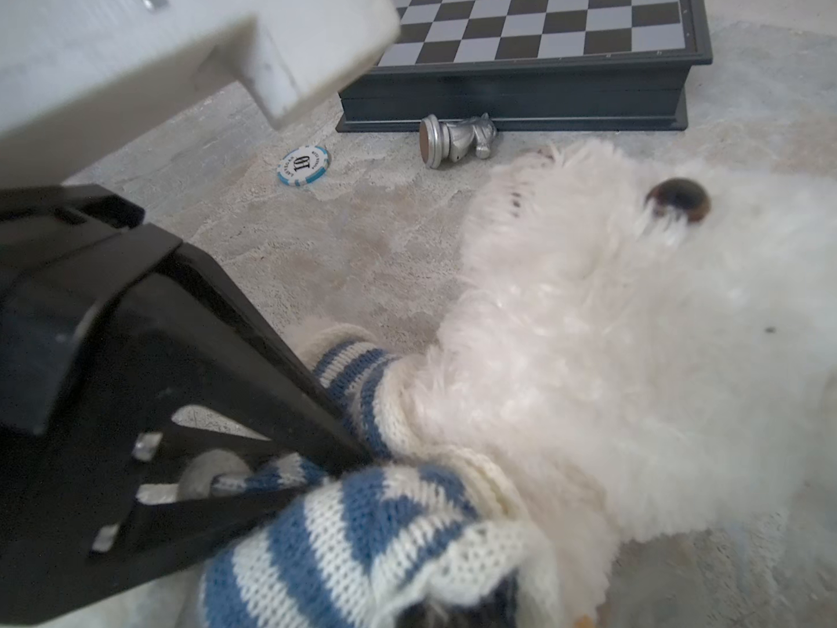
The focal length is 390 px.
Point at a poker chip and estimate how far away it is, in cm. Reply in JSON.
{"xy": [304, 165], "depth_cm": 29.3}
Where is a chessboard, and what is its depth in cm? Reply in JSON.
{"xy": [575, 51], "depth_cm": 24.4}
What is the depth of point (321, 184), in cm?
28.4
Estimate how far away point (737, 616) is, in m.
0.134
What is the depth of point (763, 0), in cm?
29.9
